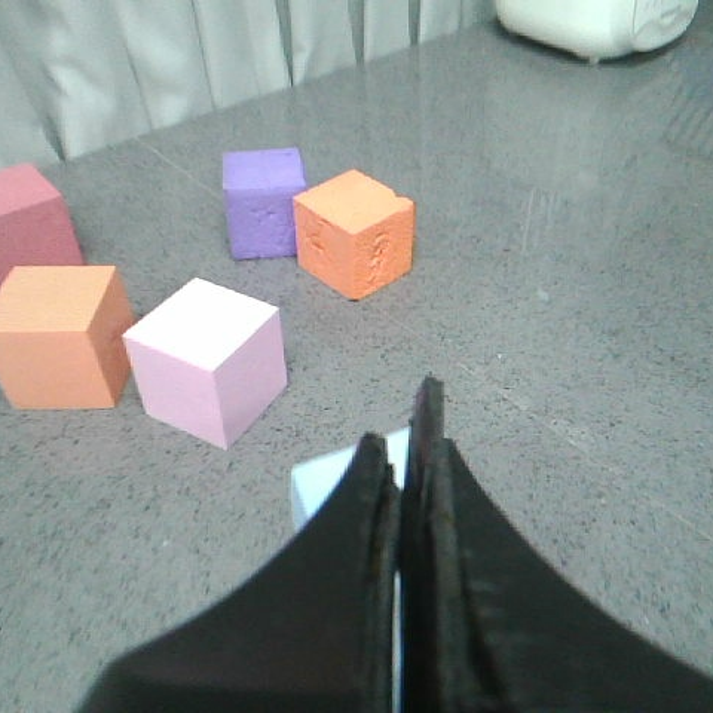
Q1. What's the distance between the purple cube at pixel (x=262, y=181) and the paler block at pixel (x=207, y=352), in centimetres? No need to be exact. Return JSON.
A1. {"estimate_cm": 18}

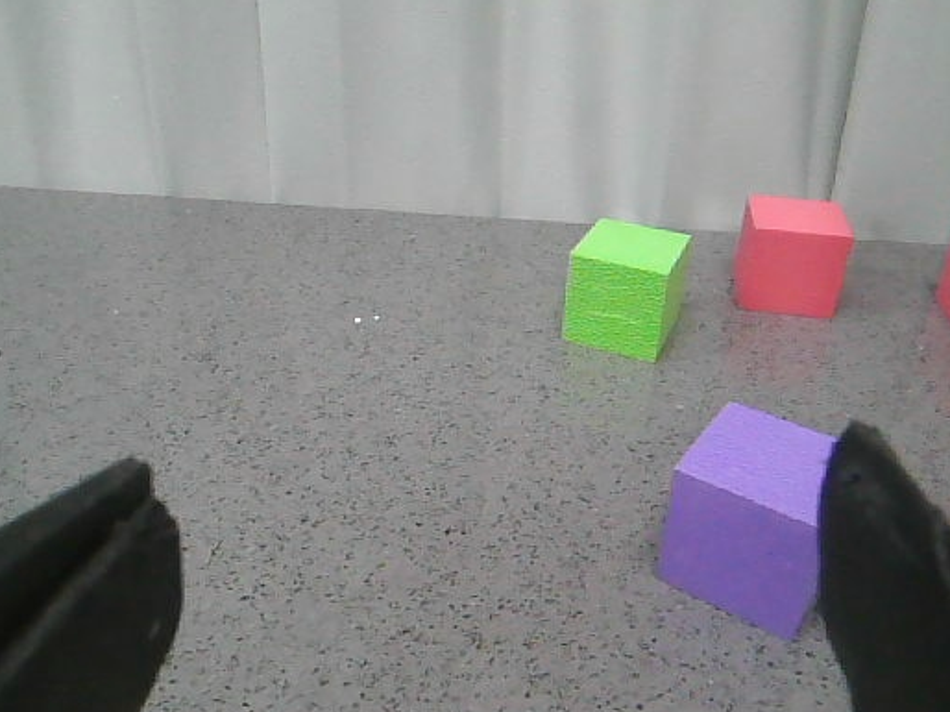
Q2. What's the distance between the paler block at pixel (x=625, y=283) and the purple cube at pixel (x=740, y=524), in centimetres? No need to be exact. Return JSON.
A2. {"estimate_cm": 20}

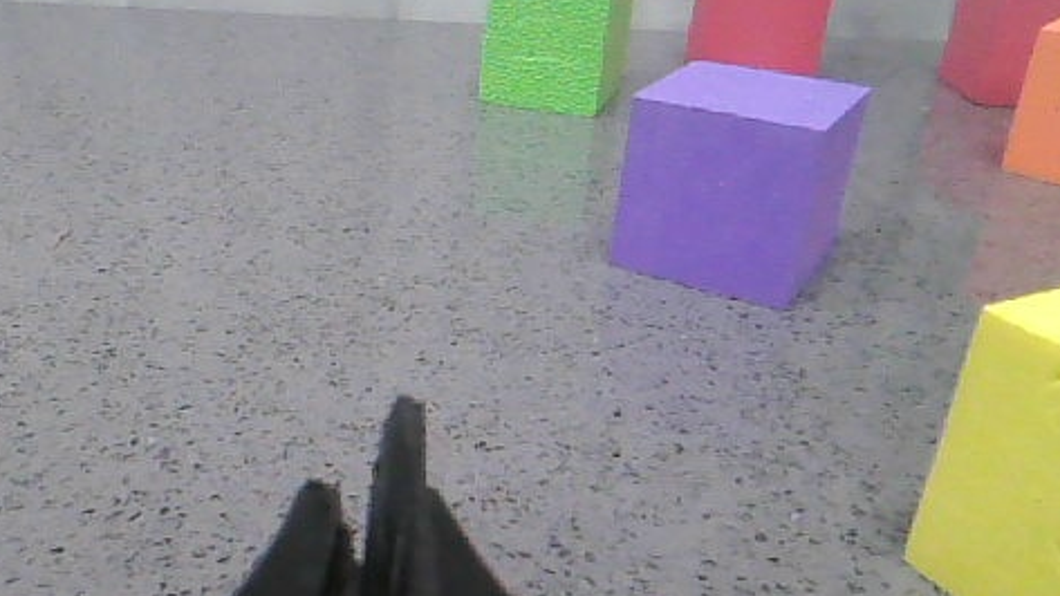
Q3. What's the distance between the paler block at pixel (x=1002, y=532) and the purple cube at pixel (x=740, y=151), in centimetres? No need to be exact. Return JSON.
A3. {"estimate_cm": 15}

